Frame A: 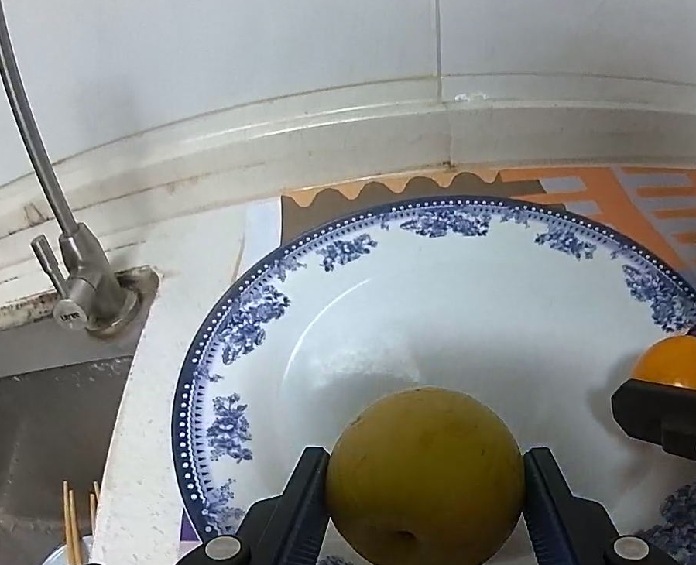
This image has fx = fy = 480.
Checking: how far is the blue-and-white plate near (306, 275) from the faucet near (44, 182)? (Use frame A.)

About 6.0 inches

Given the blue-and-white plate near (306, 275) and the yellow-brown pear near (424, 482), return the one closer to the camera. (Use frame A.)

The yellow-brown pear

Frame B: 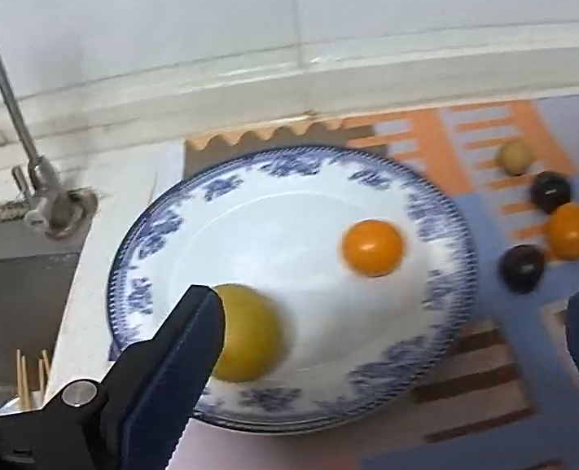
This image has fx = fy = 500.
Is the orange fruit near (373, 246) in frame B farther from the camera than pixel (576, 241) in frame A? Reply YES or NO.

YES

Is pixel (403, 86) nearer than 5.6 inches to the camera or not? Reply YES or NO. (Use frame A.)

NO

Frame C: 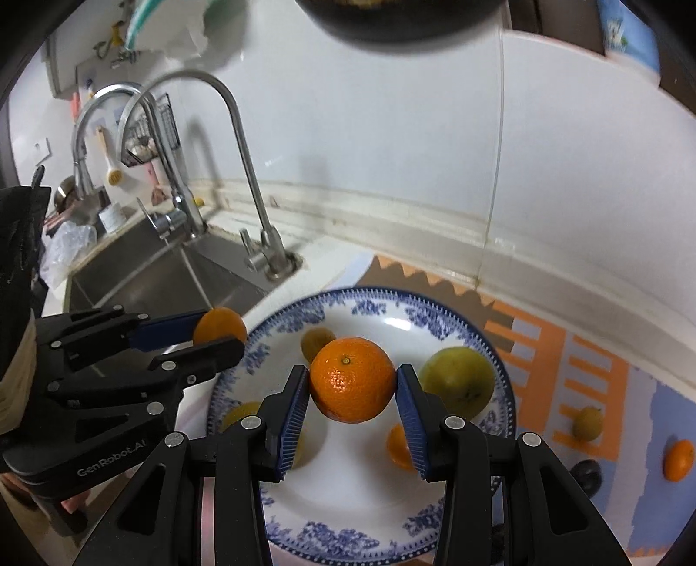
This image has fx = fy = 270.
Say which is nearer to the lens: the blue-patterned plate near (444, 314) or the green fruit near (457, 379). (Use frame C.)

The green fruit

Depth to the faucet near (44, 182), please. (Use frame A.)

About 8.2 inches

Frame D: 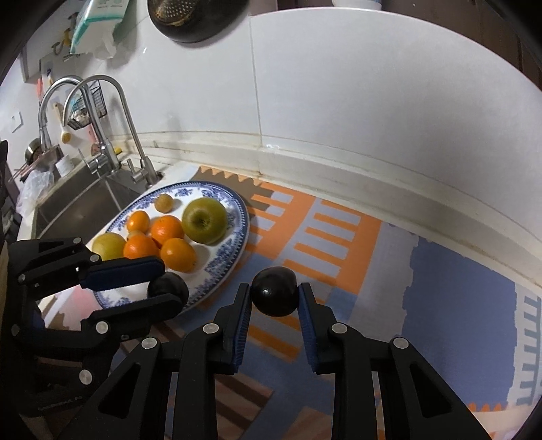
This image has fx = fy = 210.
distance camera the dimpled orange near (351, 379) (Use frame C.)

About 4.2 inches

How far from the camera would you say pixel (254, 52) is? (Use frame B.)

About 15.8 inches

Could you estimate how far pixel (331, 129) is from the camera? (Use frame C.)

About 10.2 inches

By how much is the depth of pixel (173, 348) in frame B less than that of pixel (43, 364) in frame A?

6.1 inches

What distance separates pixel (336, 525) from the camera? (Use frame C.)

About 4.5 inches

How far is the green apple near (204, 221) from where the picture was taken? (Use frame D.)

About 7.8 inches

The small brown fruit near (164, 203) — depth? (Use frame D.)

About 10.0 inches

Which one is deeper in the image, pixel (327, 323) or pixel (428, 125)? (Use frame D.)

Pixel (428, 125)

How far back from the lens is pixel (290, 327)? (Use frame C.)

About 8.9 inches

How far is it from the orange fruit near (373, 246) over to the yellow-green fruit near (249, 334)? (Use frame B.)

About 3.4 inches

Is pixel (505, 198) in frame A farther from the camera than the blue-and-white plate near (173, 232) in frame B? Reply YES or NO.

NO

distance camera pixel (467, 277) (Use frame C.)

About 10.1 inches

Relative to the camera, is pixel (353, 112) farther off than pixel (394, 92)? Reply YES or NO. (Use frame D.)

YES

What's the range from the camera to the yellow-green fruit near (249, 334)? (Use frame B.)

About 8.9 inches

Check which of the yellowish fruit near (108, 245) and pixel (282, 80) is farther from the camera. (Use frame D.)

Pixel (282, 80)

